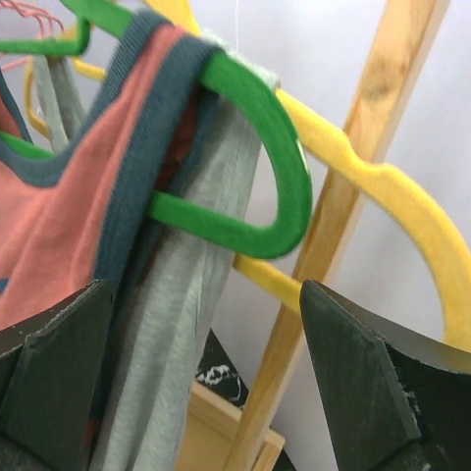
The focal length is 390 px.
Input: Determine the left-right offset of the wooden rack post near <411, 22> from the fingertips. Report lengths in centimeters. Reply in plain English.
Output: Looks like 7.3cm to the right.
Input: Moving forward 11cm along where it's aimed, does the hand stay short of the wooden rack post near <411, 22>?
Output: no
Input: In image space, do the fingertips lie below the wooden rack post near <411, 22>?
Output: Yes.
